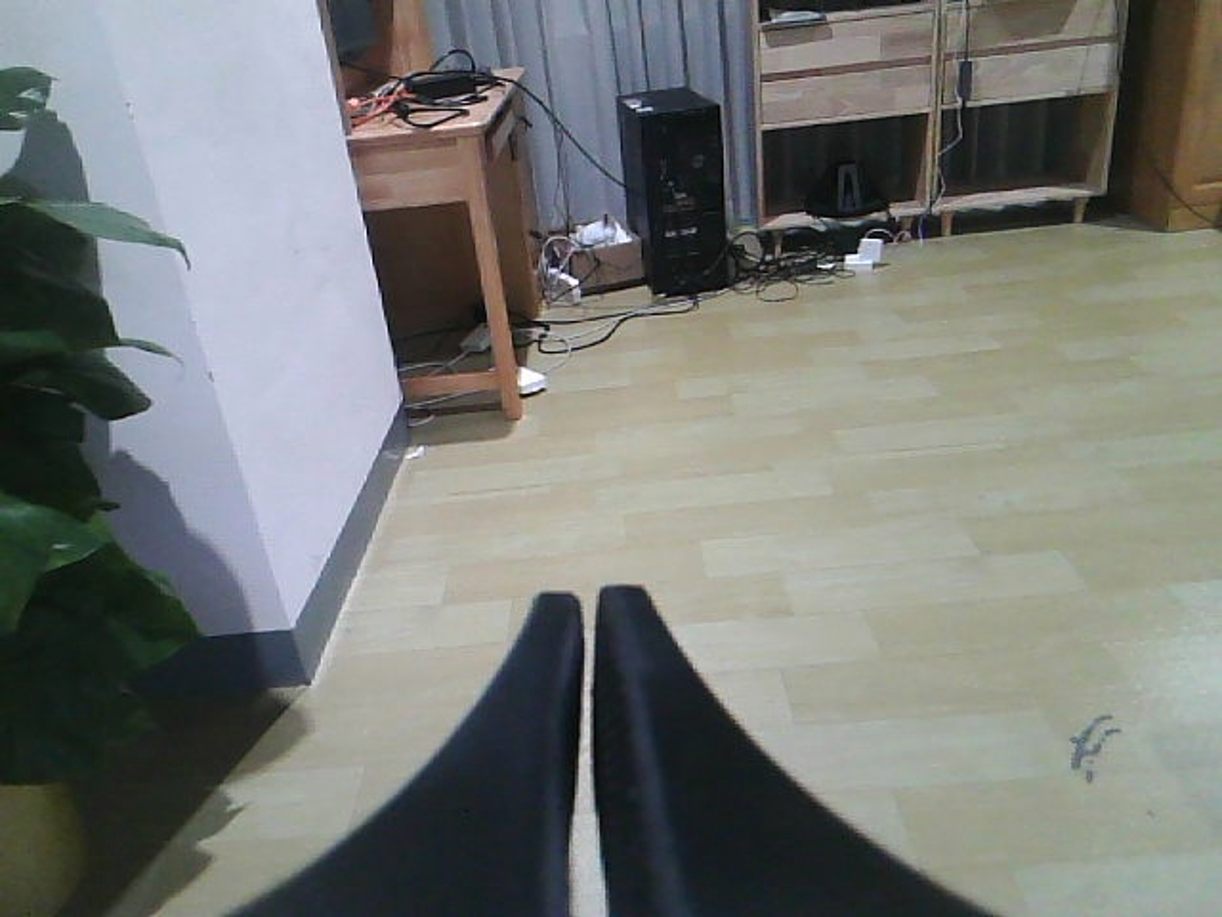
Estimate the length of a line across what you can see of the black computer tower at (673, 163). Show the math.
True span ~ 65.3 cm
Endpoints: (667, 91), (685, 292)
Span in pixels = sqrt((685 - 667)**2 + (292 - 91)**2) = 202 px
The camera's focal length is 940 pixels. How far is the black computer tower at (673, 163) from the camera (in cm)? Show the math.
Distance from the camera = focal length * true span / span in pixels = 940 * 65.3 / 202 = 303.9 cm
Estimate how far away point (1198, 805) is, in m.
1.155
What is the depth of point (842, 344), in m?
2.603
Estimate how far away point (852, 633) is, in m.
1.510
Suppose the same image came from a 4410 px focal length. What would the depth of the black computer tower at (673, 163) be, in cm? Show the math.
Distance from the camera = focal length * true span / span in pixels = 4410 * 65.3 / 202 = 1425.6 cm
